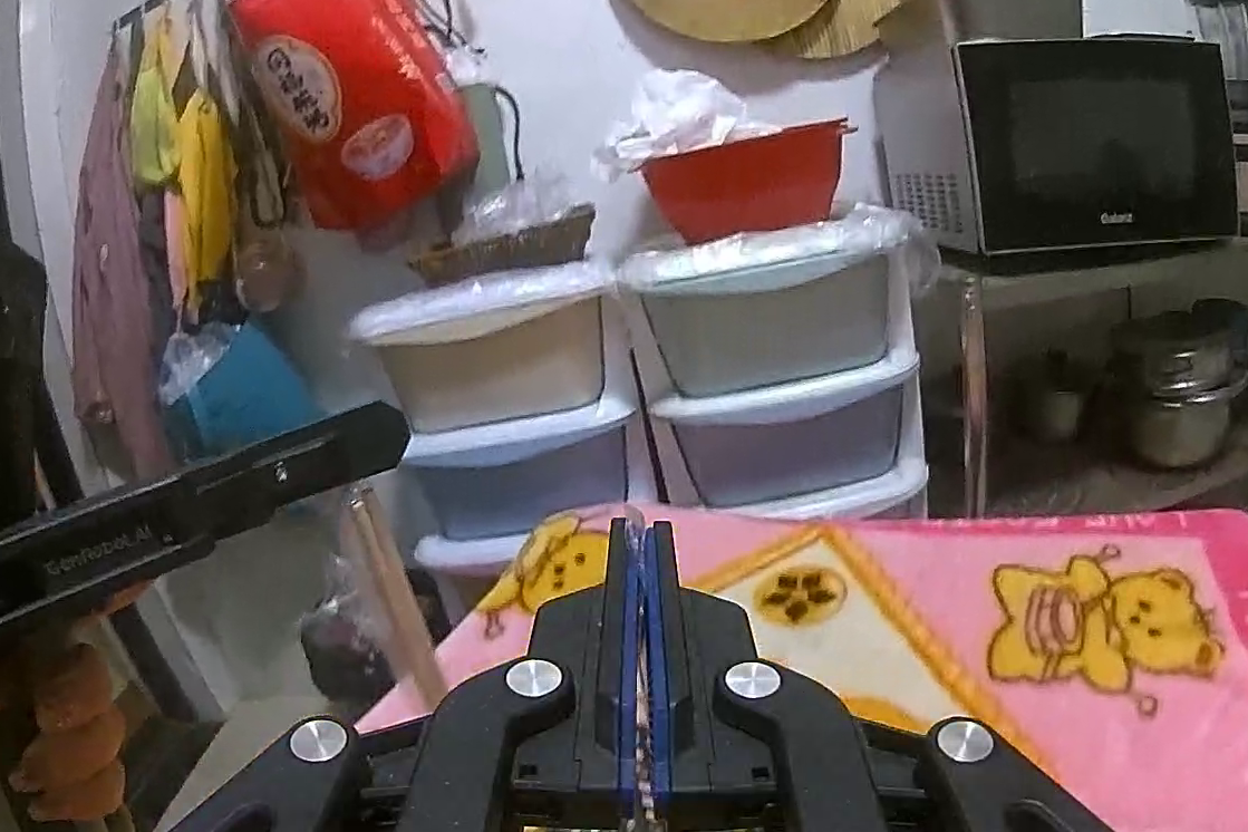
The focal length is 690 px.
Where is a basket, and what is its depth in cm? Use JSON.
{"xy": [561, 242], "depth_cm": 83.9}
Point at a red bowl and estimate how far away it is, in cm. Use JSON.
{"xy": [771, 182], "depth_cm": 76.8}
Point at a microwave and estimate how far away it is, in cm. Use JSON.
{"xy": [1019, 146], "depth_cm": 68.0}
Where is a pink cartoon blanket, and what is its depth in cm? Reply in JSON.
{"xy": [1149, 660], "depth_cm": 38.0}
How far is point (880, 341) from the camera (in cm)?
79.5
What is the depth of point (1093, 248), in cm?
68.7
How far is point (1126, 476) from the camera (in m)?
0.843
